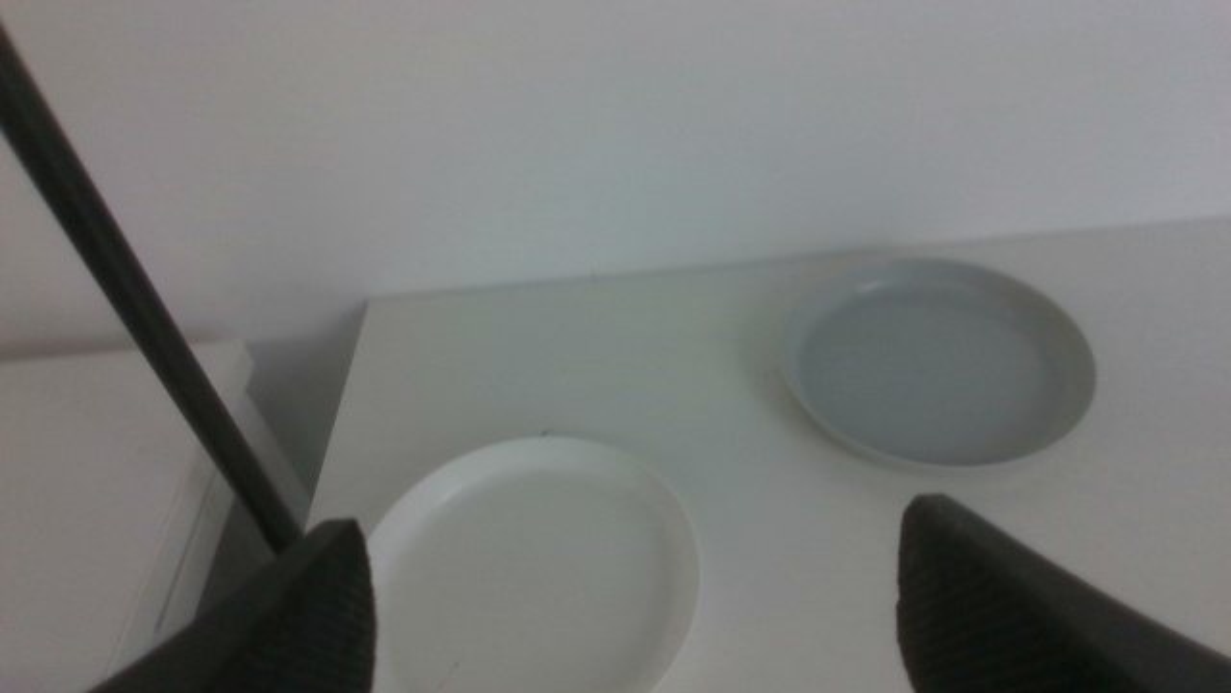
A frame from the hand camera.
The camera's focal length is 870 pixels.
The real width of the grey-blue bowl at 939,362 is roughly 189mm.
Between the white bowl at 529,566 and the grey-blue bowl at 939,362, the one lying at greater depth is the grey-blue bowl.
